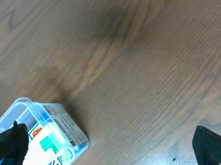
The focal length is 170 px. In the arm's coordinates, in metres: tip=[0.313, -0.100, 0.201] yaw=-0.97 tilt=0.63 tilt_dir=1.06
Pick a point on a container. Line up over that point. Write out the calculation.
Container: at (71, 124)
Spot straight below the gripper: (147, 111)
Offset right in the picture: about -0.140 m
Offset up in the picture: about -0.025 m
Picture right, in the arm's axes = (cos(yaw), sin(yaw)) = (cos(-0.97), sin(-0.97)) = (0.565, -0.825)
Picture up, in the arm's axes = (-sin(yaw), cos(yaw)) = (0.825, 0.565)
Move = offset right * picture right + offset up * picture up = -0.140 * (0.565, -0.825) + (-0.025) * (0.825, 0.565) = (-0.100, 0.101) m
Goal = tip + move = (0.313, -0.100) + (-0.100, 0.101) = (0.213, 0.001) m
Length of the move = sqrt((-0.100)^2 + 0.101^2) = 0.142 m
Lined up already (within 0.02 m)? 0.142 >= 0.02, so no
